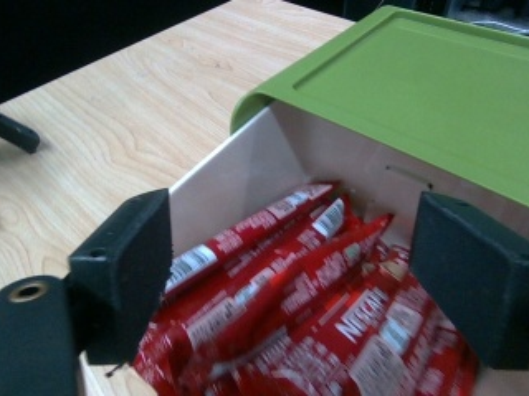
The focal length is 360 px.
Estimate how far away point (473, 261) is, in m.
0.075
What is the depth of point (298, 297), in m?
0.144
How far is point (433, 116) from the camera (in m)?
0.152
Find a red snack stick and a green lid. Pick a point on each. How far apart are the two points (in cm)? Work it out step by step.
Red snack stick: pixel (278, 306), depth ≈ 13.5 cm
Green lid: pixel (481, 98), depth ≈ 15.8 cm
Gap in the image plane ≈ 12.5 cm
Depth gap = 15.8 - 13.5 = 2.3 cm
Straight-line distance = √(gap in the image plane² + depth gap²) = √(12.5² + 2.3²) = 12.7 cm
